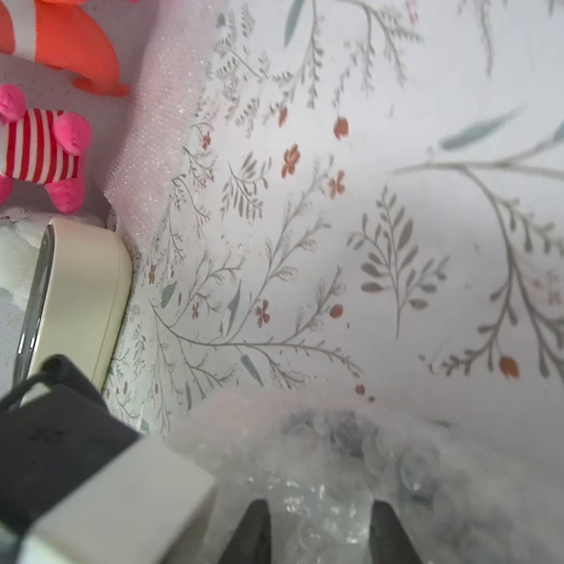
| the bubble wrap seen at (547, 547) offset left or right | Right by 2 in |
